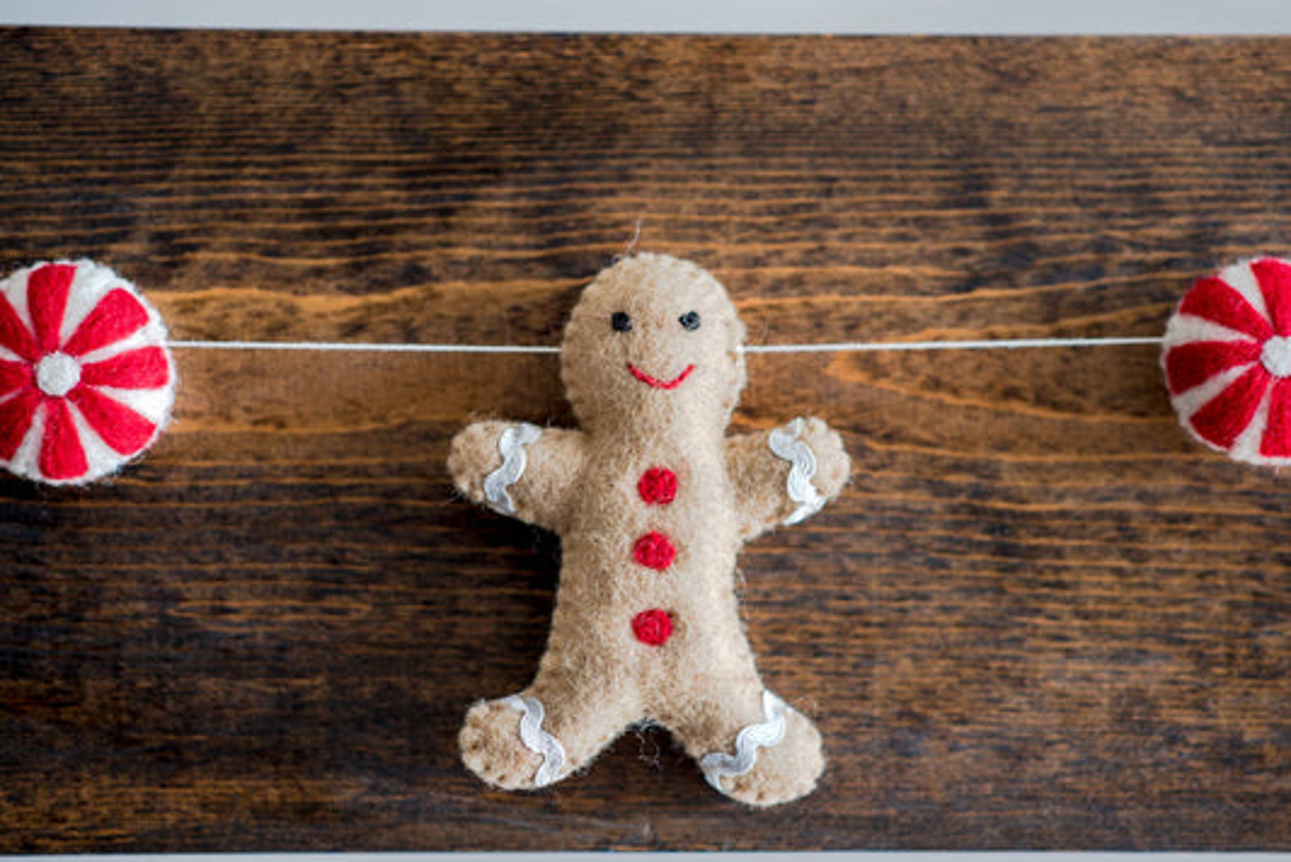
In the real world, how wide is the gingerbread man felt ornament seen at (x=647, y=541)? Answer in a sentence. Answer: I'd say 7.5 cm.
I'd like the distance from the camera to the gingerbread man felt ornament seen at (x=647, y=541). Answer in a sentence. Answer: It's 31.2 cm away.
